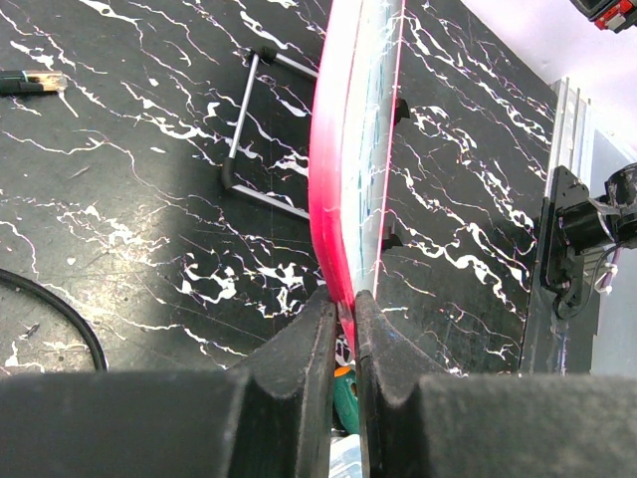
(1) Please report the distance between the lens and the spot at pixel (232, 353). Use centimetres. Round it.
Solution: 32 cm
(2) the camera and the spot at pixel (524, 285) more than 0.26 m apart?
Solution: yes
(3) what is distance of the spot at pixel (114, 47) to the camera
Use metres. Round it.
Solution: 0.34 m
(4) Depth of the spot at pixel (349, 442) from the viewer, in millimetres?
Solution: 308 mm
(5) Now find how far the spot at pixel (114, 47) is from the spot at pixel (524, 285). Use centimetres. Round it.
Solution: 47 cm
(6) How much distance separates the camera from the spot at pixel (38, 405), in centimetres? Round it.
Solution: 3 cm
